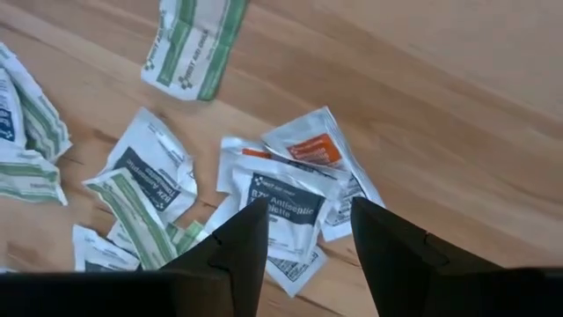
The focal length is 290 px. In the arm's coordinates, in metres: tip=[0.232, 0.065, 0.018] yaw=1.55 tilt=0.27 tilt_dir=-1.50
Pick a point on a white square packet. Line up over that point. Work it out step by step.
White square packet: at (302, 193)
Where the gripper would land: (325, 177)
Error right in the picture ≈ -0.011 m
Error up in the picture ≈ -0.009 m
Picture right, in the arm's axes = (cos(yaw), sin(yaw)) = (cos(1.55), sin(1.55)) = (0.021, 1.000)
Picture up, in the arm's axes = (-sin(yaw), cos(yaw)) = (-1.000, 0.021)
Move = error right × picture right + error up × picture up = -0.011 × (0.021, 1.000) + (-0.009) × (-1.000, 0.021) = (0.009, -0.011) m
Target = tip + move = (0.232, 0.065) + (0.009, -0.011) = (0.241, 0.054) m
Length of the move = √(0.009² + (-0.011)²) = 0.014 m
Lined up to begin with (within 0.02 m)? 0.014 < 0.02, so yes
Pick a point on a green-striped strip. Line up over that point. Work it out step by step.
Green-striped strip: at (185, 21)
Where the gripper would land: (325, 177)
Error right in the picture ≈ -0.063 m
Error up in the picture ≈ 0.068 m
Picture right, in the arm's axes = (cos(yaw), sin(yaw)) = (cos(1.55), sin(1.55)) = (0.021, 1.000)
Picture up, in the arm's axes = (-sin(yaw), cos(yaw)) = (-1.000, 0.021)
Move = error right × picture right + error up × picture up = -0.063 × (0.021, 1.000) + 0.068 × (-1.000, 0.021) = (-0.069, -0.062) m
Target = tip + move = (0.232, 0.065) + (-0.069, -0.062) = (0.163, 0.003) m
Length of the move = √((-0.069)² + (-0.062)²) = 0.093 m
Lined up to begin with (within 0.02 m)? 0.093 ≥ 0.02, so no
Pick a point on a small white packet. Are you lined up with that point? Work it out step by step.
Small white packet: at (290, 273)
Where the gripper would land: (325, 177)
Error right in the picture ≈ -0.016 m
Error up in the picture ≈ -0.061 m
Picture right, in the arm's axes = (cos(yaw), sin(yaw)) = (cos(1.55), sin(1.55)) = (0.021, 1.000)
Picture up, in the arm's axes = (-sin(yaw), cos(yaw)) = (-1.000, 0.021)
Move = error right × picture right + error up × picture up = -0.016 × (0.021, 1.000) + (-0.061) × (-1.000, 0.021) = (0.061, -0.017) m
Target = tip + move = (0.232, 0.065) + (0.061, -0.017) = (0.293, 0.048) m
Length of the move = √(0.061² + (-0.017)²) = 0.063 m
Lined up (within 0.02 m)? 0.063 ≥ 0.02, so no
